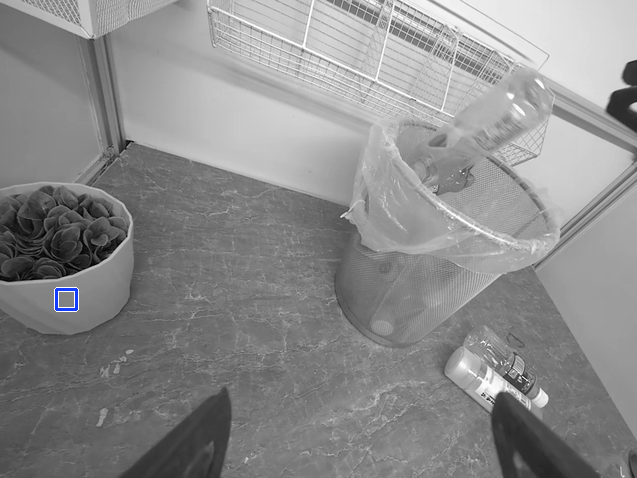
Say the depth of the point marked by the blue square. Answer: About 28.8 cm.
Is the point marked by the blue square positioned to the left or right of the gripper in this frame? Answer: Easy: left.
